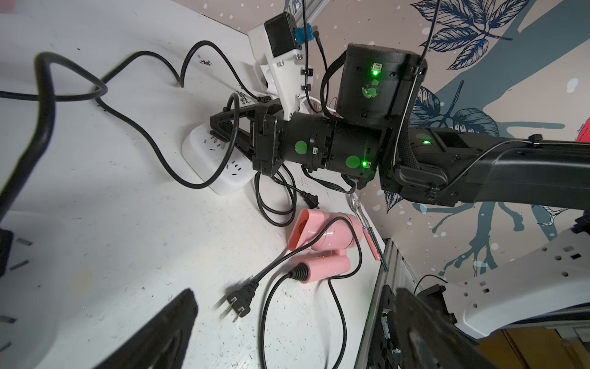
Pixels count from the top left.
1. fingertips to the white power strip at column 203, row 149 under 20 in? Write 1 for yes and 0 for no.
1
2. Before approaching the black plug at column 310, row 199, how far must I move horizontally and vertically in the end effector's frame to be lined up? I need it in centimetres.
right 3.4 cm; down 13.6 cm
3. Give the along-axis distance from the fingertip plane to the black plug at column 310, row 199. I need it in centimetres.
30.2 cm
